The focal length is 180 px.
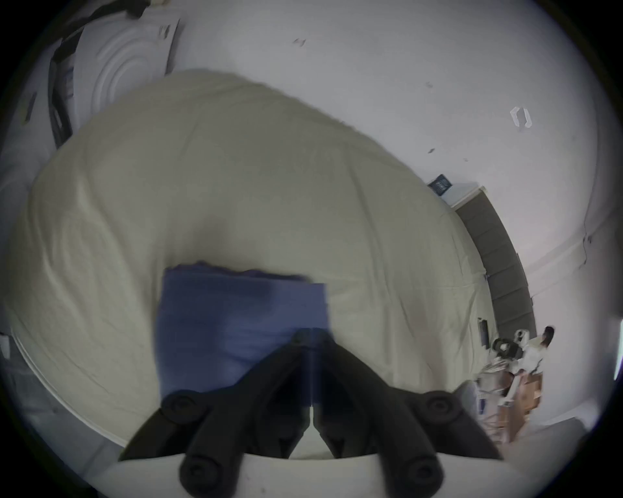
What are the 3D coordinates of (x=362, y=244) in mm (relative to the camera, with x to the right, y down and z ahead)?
(109, -12, 387)

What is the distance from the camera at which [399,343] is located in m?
0.295

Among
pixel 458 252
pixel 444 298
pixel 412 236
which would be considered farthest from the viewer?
pixel 458 252

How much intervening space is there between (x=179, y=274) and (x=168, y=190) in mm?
200

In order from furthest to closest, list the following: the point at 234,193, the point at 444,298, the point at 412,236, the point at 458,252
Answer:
the point at 458,252 > the point at 412,236 > the point at 444,298 > the point at 234,193

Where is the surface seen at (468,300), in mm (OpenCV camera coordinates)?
(549, 178, 476)

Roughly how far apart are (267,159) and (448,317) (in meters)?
0.634

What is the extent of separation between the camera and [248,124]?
487mm

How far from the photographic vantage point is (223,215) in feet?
0.965

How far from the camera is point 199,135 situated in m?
0.379

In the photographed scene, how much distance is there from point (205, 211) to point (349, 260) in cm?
28.0

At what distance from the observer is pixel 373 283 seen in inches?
13.53

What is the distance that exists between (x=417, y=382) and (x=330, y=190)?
1.552 feet

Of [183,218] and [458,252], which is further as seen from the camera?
[458,252]

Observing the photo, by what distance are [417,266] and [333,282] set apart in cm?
26.6

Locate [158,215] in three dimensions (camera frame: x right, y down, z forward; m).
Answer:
(-0.262, -0.059, 0.242)

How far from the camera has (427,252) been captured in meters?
0.489

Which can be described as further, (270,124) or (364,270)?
(270,124)

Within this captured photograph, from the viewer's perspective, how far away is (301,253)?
12.46 inches

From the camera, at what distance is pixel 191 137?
364 mm

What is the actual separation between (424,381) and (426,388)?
1.9 centimetres

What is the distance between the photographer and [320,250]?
335 mm
